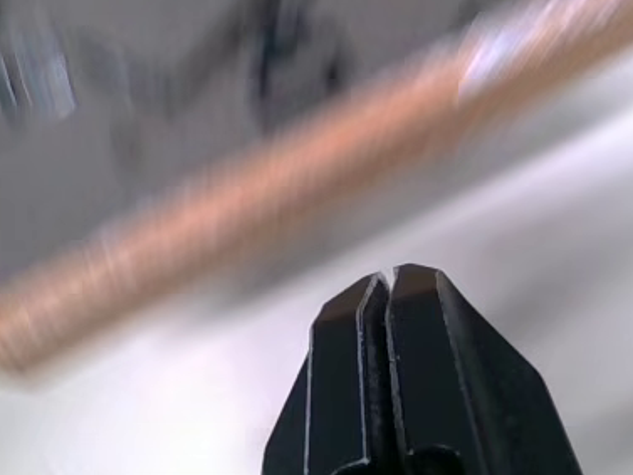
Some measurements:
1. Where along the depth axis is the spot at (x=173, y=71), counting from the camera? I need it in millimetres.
154 millimetres
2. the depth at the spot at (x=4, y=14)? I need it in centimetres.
18.0 centimetres
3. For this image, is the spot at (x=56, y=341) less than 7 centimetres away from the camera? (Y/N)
N
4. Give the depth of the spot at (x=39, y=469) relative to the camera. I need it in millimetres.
191 millimetres
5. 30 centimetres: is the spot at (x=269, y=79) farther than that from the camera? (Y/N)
N
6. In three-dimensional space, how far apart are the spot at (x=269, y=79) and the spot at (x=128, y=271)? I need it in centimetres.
5.0 centimetres
